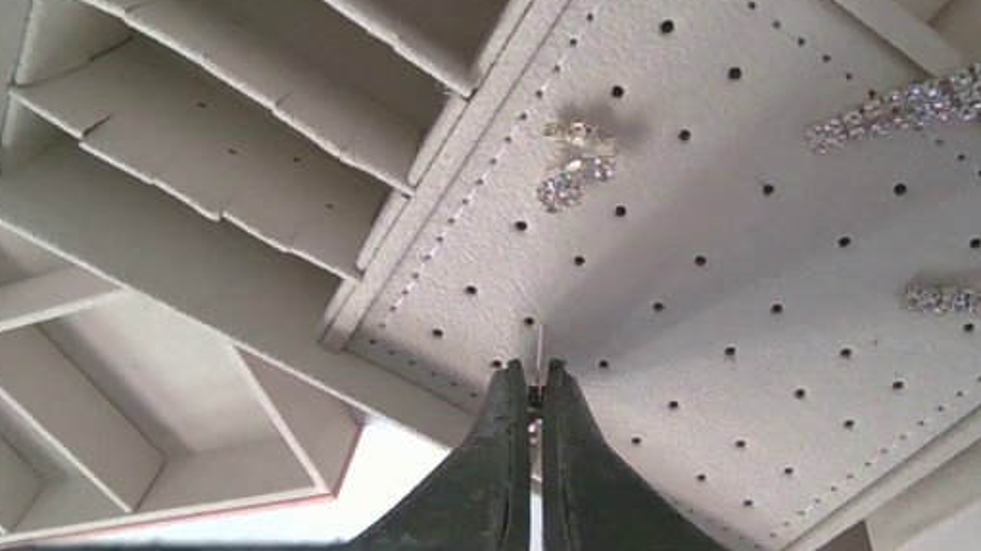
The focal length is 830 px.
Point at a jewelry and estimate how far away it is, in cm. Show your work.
Location: (588, 148)
Edges: (573, 203), (583, 121)
Span in pixels = sqrt((583 - 573)^2 + (203 - 121)^2) = 83 px
Physical span: about 1.3 cm
Distance from the camera = focal length * physical span / span in pixels = 830 * 1.3 / 83 = 13.0 cm
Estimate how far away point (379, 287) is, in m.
0.143
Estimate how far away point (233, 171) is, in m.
0.145
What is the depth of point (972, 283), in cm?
13.5
